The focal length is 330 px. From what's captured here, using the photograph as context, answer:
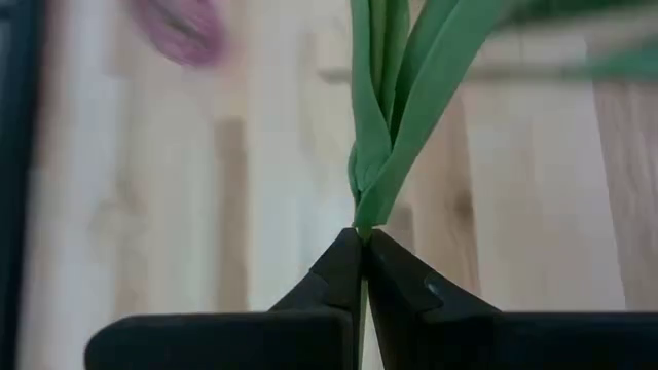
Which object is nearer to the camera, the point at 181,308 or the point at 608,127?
the point at 608,127

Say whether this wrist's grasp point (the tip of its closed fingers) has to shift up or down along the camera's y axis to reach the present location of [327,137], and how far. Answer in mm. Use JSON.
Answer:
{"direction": "up", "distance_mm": 60}

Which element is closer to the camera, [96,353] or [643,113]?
[96,353]

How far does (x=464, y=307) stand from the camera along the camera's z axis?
0.194ft

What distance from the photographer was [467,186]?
0.244 metres

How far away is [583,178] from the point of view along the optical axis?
22.9 centimetres

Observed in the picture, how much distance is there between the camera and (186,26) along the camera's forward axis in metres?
0.255

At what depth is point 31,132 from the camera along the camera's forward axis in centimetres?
32.8

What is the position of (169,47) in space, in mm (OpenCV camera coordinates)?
(-131, -113, 265)

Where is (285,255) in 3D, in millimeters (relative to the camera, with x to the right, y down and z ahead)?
(-38, 53, 265)

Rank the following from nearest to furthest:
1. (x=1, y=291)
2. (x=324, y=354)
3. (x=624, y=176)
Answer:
(x=324, y=354), (x=624, y=176), (x=1, y=291)

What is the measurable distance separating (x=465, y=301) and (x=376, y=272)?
0.027 metres

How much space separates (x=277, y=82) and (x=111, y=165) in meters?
0.176

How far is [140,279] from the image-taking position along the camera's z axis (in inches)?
11.37

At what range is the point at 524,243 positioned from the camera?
0.757 feet

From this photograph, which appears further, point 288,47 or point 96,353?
point 288,47

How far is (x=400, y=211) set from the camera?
251mm

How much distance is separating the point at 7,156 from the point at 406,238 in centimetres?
38.1

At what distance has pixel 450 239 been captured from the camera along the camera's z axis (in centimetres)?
24.1

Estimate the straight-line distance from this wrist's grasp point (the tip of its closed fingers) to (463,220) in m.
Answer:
0.157

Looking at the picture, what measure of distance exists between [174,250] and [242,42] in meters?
0.193

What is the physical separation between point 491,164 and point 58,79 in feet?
1.376

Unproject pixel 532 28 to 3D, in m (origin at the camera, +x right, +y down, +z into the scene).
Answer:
(0.150, -0.120, 0.248)

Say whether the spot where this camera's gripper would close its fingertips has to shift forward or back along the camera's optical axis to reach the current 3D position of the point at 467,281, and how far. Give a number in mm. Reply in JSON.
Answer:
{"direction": "forward", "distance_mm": 126}

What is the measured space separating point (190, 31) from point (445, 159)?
8.72 inches

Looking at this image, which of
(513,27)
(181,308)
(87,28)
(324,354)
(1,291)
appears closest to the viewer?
(324,354)

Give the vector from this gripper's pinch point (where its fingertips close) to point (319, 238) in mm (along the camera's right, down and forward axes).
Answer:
(-21, 21, 152)
